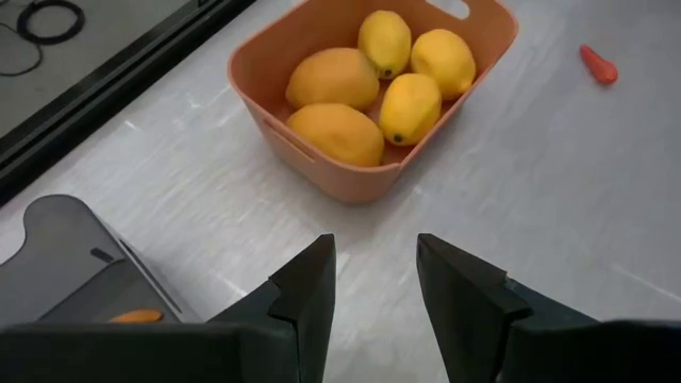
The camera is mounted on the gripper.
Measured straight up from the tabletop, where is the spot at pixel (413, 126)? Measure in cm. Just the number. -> 4.4
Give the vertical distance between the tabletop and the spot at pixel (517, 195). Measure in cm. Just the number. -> 0.0
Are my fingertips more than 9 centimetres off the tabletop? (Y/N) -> Y
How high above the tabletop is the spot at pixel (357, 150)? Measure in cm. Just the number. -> 5.0
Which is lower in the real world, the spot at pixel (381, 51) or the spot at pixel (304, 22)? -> spot at pixel (381, 51)
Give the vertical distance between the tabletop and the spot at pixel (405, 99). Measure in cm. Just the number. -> 5.0
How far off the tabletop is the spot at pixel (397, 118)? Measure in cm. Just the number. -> 4.5
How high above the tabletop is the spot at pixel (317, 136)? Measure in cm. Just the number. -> 5.5
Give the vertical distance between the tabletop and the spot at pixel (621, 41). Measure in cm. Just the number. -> 0.0
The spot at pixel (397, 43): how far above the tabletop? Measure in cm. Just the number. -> 4.6
